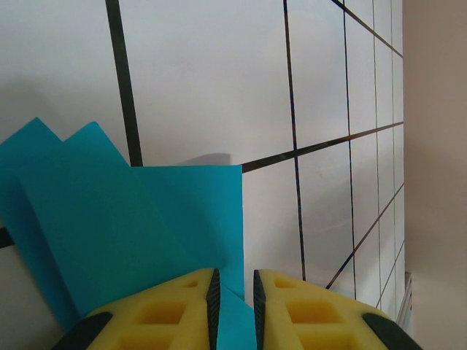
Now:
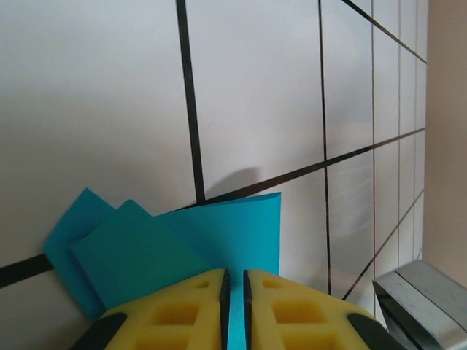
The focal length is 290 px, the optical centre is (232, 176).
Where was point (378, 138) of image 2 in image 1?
[354, 129]
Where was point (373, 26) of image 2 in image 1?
[345, 13]
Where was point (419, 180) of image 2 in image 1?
[399, 174]
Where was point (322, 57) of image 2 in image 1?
[288, 41]
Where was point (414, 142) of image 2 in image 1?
[393, 135]
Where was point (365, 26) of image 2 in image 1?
[337, 13]
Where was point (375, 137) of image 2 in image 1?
[351, 128]
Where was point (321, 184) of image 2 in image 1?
[292, 175]
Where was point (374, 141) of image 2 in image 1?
[350, 133]
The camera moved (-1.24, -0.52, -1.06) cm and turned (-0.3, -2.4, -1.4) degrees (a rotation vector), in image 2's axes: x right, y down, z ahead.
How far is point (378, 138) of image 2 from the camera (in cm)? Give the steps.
Match in image 1: (354, 129)
Lens distortion: small
With the camera's turn undone = (354, 129) rotated by (0.3, 2.4, 1.4) degrees = (370, 130)
Shift in x = 370 − 378 = -8 px, too small to triangulate
Depth ≈ 25.4 cm
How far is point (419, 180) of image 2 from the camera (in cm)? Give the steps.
Match in image 1: (399, 174)
Lens distortion: small
With the camera's turn undone = (399, 174) rotated by (0.3, 2.4, 1.4) degrees = (416, 177)
Shift in x = 416 − 419 = -3 px, too small to triangulate
Depth ≈ 44.0 cm
